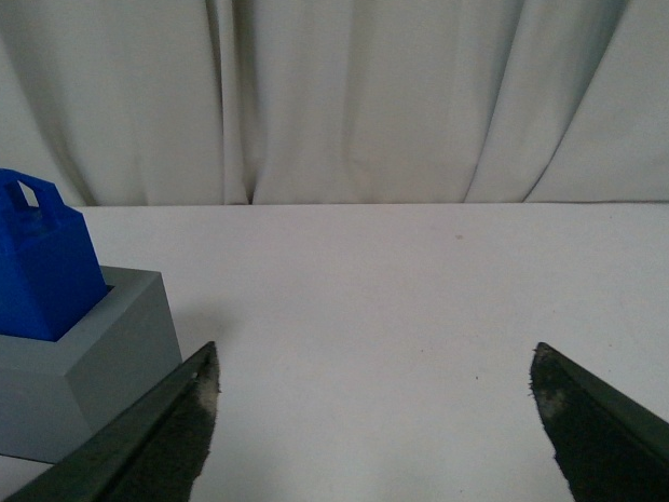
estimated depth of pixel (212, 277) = 426 mm.
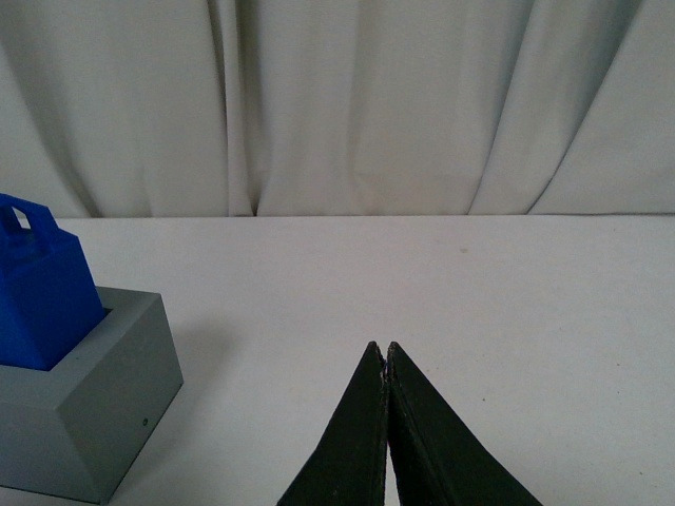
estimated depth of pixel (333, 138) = 497 mm.
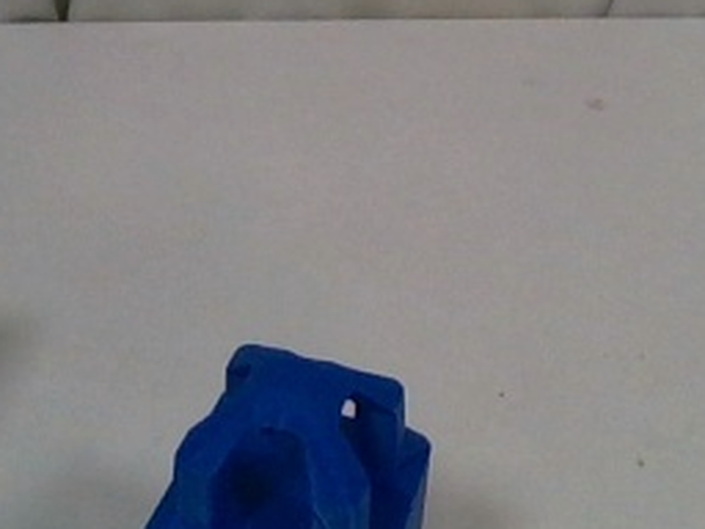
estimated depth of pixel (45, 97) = 491 mm.
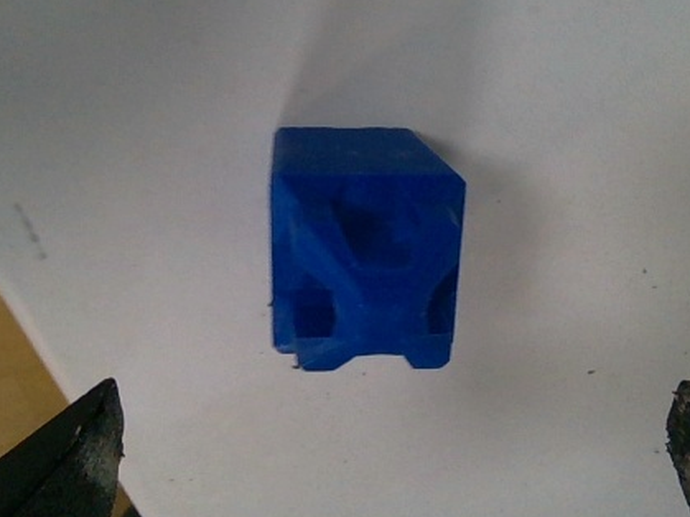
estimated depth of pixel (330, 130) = 206 mm.
